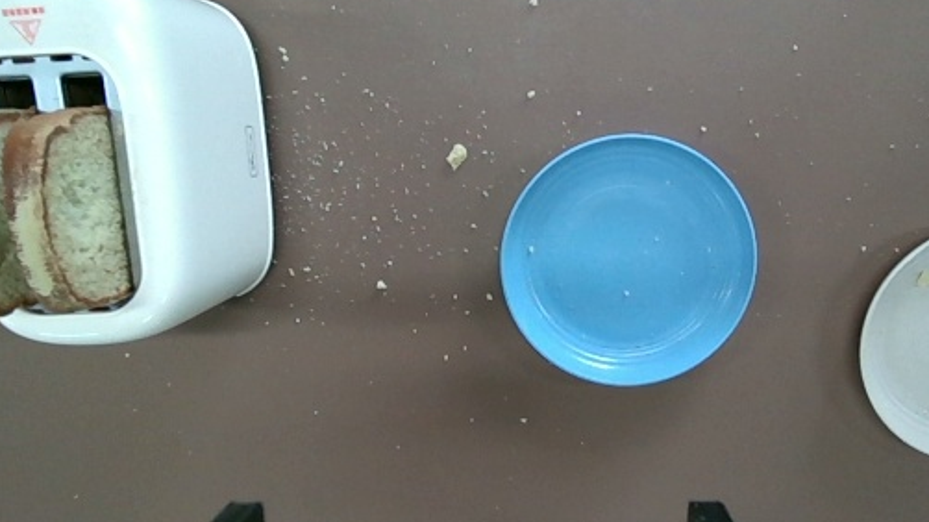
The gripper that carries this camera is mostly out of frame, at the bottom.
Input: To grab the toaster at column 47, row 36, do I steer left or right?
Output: left
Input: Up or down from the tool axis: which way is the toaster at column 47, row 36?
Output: up
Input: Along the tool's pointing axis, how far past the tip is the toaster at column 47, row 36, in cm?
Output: roughly 25 centimeters
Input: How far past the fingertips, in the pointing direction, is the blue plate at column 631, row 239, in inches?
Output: roughly 16 inches
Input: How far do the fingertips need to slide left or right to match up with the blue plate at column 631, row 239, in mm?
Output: 94 millimeters right
